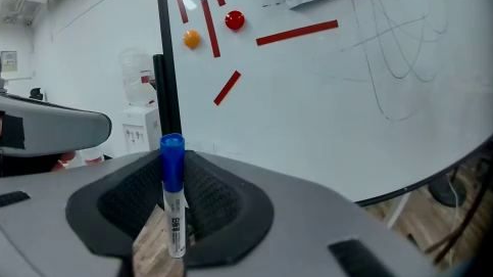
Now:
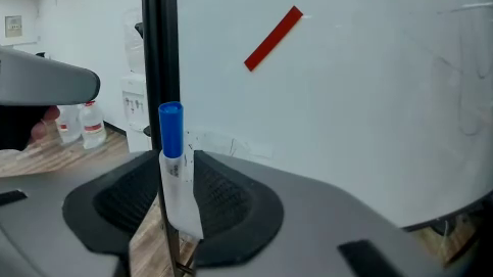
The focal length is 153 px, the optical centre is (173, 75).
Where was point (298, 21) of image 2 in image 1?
[238, 79]
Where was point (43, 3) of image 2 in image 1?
[38, 39]
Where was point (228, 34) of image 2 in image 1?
[203, 87]
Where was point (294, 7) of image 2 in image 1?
[236, 71]
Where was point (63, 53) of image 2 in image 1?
[60, 89]
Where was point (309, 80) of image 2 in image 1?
[248, 107]
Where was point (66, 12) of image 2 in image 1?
[63, 50]
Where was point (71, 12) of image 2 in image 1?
[68, 50]
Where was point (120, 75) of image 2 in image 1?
[120, 109]
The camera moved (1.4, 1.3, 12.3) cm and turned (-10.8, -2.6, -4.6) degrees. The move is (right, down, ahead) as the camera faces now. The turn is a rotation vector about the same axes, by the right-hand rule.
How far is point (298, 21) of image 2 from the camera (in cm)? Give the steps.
In image 1: (238, 79)
Lens distortion: too large to triangulate
Depth ≈ 9.8 cm
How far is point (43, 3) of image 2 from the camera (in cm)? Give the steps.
In image 1: (38, 39)
Lens distortion: too large to triangulate
Depth ≈ 283.8 cm
